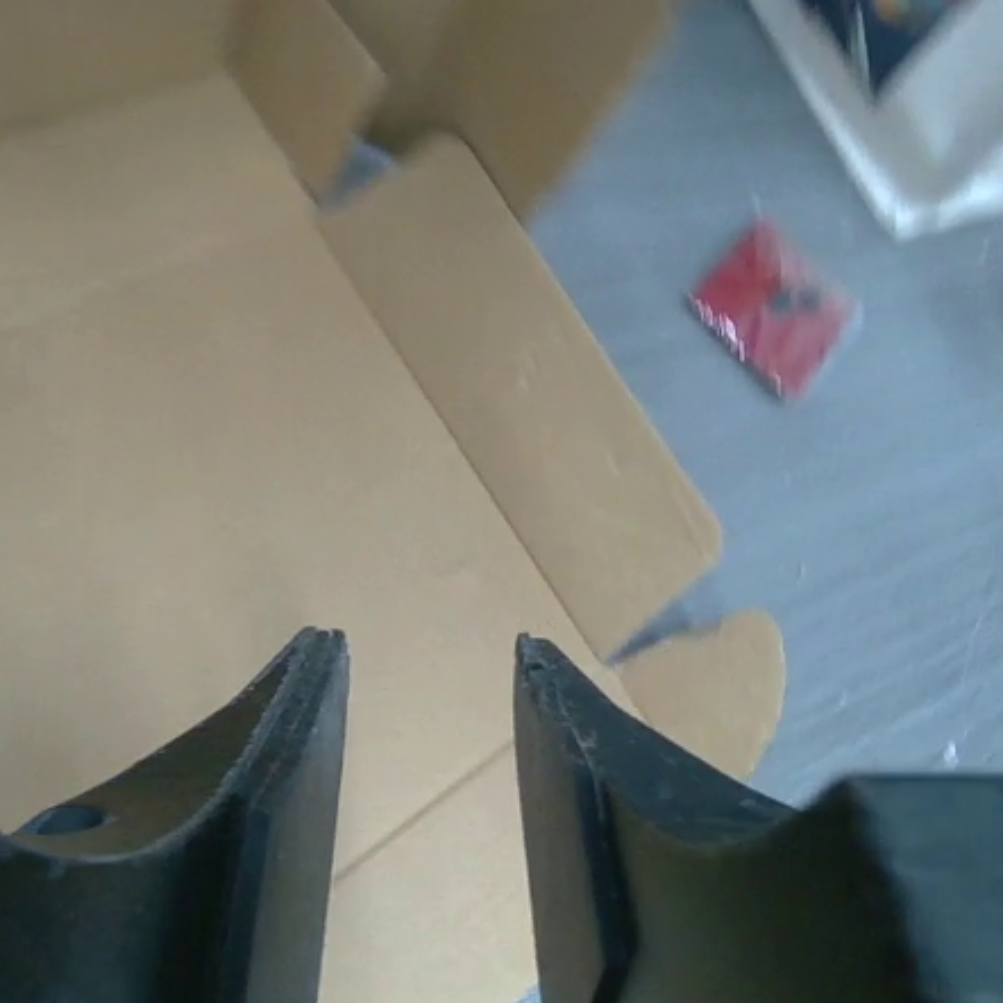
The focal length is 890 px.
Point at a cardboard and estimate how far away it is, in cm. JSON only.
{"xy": [91, 418], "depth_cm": 25.5}
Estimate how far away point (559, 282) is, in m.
0.32
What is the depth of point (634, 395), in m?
0.33
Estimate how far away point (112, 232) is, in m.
0.27
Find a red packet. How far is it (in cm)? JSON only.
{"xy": [768, 305], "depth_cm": 36.4}
